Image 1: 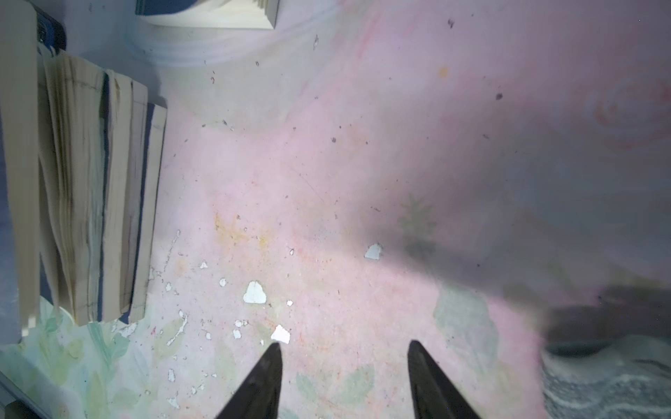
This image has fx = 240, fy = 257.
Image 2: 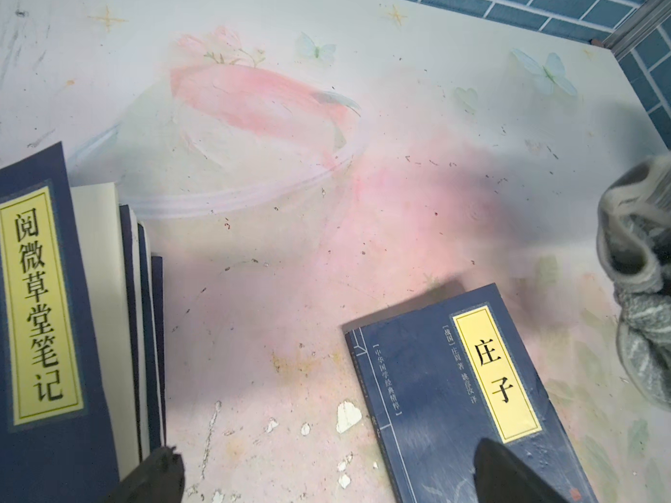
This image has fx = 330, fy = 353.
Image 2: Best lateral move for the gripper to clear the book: left.
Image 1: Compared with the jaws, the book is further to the left in the image.
